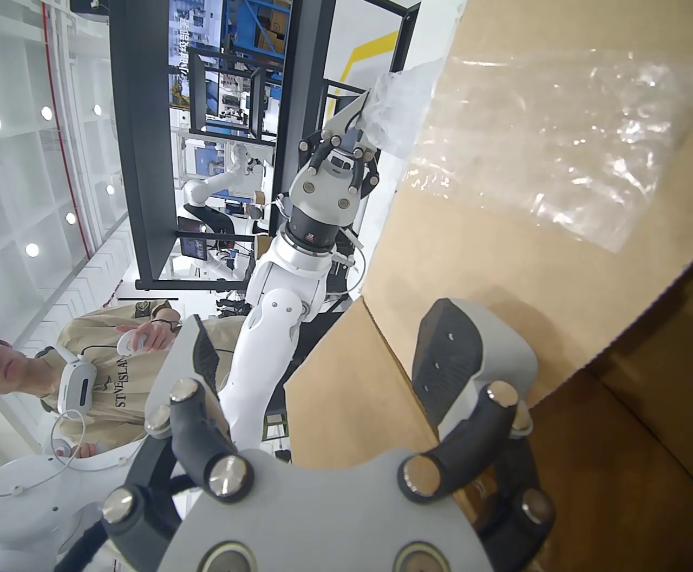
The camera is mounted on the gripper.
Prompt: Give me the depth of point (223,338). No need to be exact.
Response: 78 cm

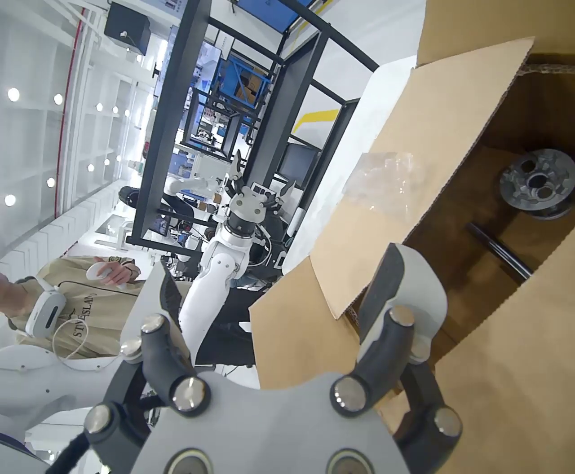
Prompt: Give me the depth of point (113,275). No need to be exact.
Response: 76 cm

